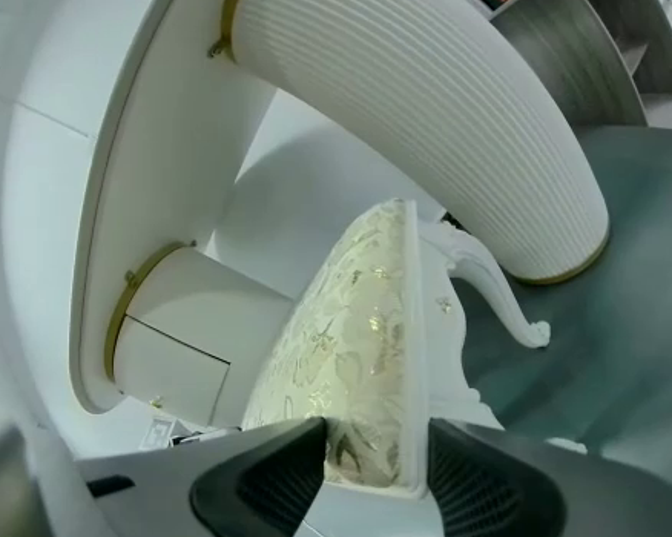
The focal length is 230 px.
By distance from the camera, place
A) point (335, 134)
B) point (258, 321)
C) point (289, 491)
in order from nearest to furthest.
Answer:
1. point (289, 491)
2. point (258, 321)
3. point (335, 134)

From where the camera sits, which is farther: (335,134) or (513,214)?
(335,134)

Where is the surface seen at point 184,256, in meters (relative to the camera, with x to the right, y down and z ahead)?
(-0.348, -0.035, 0.505)

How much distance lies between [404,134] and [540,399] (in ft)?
1.684

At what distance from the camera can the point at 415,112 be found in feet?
0.946

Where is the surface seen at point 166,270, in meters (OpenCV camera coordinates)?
(-0.359, -0.006, 0.452)

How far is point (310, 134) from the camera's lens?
71.5 cm

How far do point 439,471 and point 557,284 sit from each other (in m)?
0.524

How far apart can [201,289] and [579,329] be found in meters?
0.750

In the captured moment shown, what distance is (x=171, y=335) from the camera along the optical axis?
0.397 meters

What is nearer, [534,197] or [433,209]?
[534,197]

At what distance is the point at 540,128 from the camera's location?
24.4 cm

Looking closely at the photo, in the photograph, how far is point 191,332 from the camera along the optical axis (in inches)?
16.36

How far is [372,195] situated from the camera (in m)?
0.786

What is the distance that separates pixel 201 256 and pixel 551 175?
2.352 ft

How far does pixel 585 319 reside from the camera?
0.271 meters

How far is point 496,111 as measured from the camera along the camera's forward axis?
248 millimetres

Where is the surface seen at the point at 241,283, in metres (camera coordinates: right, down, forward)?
(-0.222, 0.030, 0.538)

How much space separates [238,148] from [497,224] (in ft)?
2.141

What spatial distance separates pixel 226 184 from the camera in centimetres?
66.8

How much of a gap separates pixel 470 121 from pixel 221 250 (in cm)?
83.5

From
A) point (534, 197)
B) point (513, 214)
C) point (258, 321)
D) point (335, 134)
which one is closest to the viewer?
point (534, 197)

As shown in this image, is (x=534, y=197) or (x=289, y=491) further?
(x=534, y=197)
